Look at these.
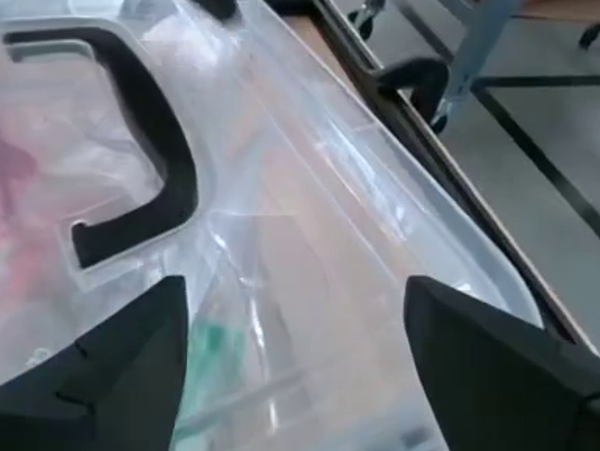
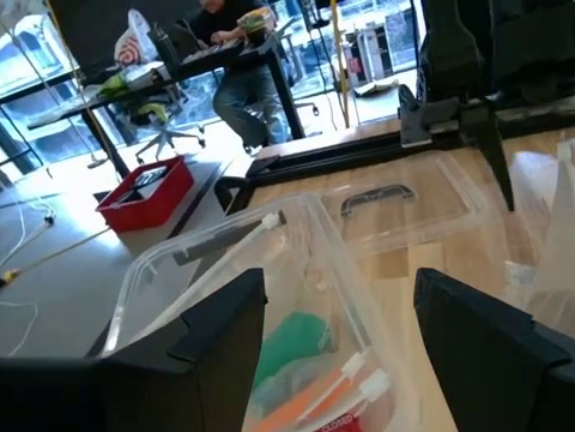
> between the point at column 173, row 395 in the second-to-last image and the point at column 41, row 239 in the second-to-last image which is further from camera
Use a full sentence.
The point at column 41, row 239 in the second-to-last image is more distant.
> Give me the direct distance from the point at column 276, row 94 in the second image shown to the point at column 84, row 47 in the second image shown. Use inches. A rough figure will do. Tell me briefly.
Looks like 78 inches.
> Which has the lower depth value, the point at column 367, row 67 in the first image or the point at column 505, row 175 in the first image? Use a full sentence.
Pretty sure it's the point at column 367, row 67 in the first image.
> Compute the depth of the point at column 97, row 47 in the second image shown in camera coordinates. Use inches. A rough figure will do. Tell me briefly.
About 132 inches from the camera.
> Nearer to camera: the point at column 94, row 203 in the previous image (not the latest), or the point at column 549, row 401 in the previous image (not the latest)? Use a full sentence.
The point at column 549, row 401 in the previous image (not the latest) is closer to the camera.
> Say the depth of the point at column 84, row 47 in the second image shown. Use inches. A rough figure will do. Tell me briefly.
It's 132 inches away.
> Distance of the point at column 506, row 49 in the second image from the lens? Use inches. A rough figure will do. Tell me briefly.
11 inches or so.
